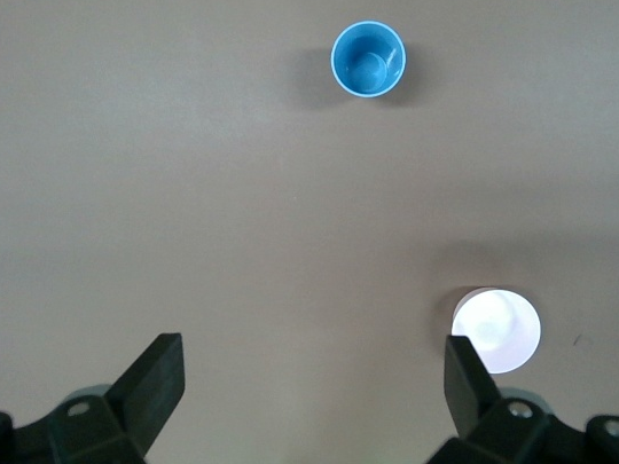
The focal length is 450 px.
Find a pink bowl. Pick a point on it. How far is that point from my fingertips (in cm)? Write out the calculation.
Where the fingertips would meet: pixel (313, 361), depth ≈ 16.4 cm
Pink bowl: pixel (495, 328), depth ≈ 62.2 cm
Ahead = object depth - fingertip depth = 62.2 - 16.4 = 45.8 cm
Right of the fingertips ≈ 22.7 cm
Down from the fingertips ≈ 12.7 cm
Straight-line distance = √(ahead² + right² + down²) = √(45.8² + 22.7² + 12.7²) = 52.7 cm
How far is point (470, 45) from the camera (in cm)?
58.8
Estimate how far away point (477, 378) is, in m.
0.119
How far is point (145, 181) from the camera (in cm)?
62.4
